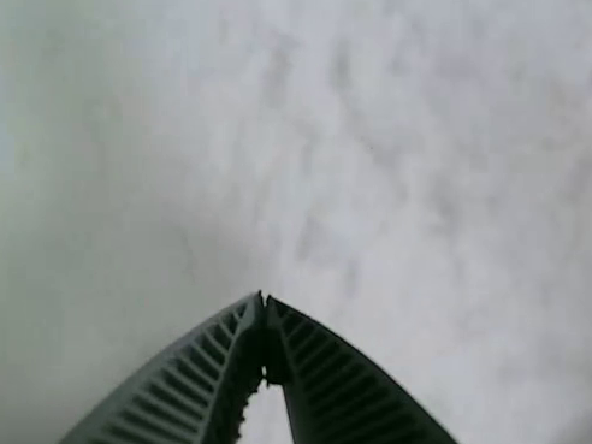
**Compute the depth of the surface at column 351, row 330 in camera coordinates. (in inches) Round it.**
6 inches

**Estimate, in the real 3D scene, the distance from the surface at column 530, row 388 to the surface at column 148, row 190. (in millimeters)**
129 millimeters

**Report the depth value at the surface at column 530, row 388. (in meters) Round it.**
0.15 meters

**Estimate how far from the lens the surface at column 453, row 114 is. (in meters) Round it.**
0.16 meters

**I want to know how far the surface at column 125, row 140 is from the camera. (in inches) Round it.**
7 inches

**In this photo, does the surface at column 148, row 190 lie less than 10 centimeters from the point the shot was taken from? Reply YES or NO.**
NO

